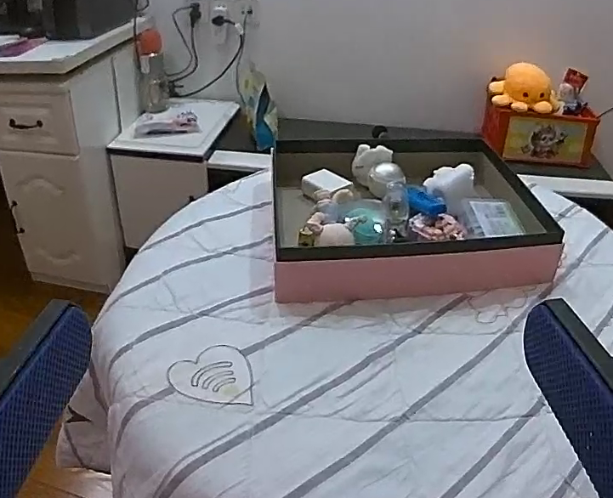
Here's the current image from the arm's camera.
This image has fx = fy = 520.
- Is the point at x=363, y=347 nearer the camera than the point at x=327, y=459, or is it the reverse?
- the point at x=327, y=459
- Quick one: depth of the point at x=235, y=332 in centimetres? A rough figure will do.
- 44 cm
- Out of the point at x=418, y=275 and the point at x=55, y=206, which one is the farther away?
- the point at x=55, y=206
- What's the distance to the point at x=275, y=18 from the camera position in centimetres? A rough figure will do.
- 149 cm
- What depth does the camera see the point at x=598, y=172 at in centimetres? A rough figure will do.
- 139 cm
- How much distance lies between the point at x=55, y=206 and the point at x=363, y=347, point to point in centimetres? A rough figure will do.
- 120 cm
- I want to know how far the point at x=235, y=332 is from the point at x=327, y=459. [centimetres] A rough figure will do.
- 14 cm
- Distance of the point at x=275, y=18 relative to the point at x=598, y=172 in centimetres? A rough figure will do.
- 110 cm
